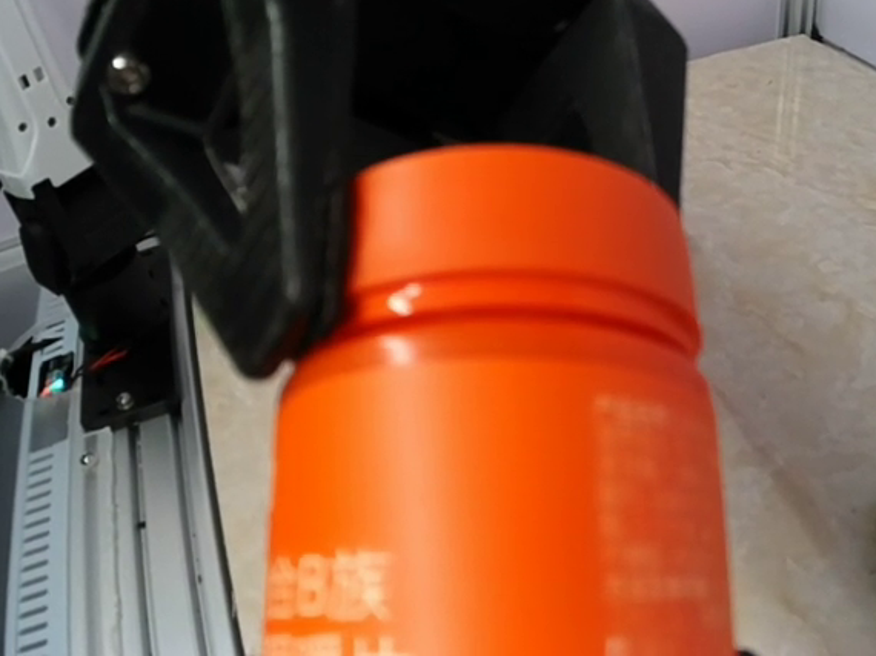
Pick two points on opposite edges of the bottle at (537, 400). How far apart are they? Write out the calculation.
Real size ≈ 4.3 cm
Opposite edges: (283, 400), (709, 400)
Size in pixels = 709 - 283 = 426 px
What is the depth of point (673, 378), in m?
0.07
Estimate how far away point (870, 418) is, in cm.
42.1
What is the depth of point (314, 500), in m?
0.07
